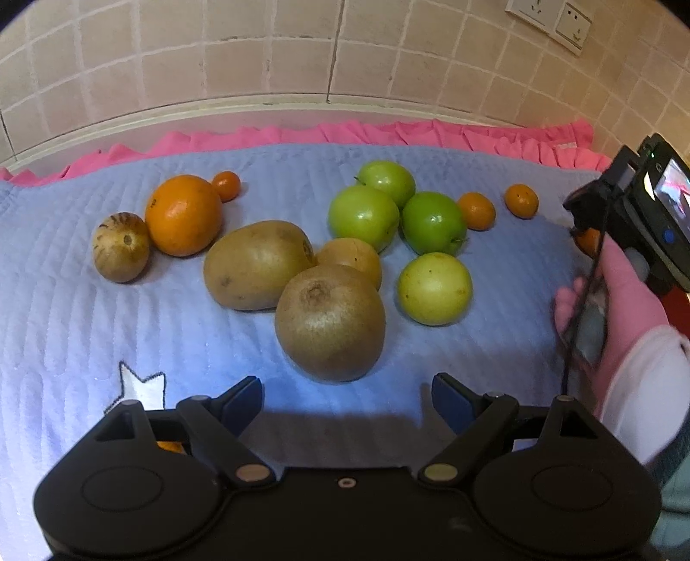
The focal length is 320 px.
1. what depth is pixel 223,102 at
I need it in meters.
0.306
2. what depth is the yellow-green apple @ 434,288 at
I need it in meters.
0.188
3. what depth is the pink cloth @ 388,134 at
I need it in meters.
0.347
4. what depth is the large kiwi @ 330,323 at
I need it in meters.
0.138
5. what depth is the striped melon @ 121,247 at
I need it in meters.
0.161
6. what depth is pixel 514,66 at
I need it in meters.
0.322
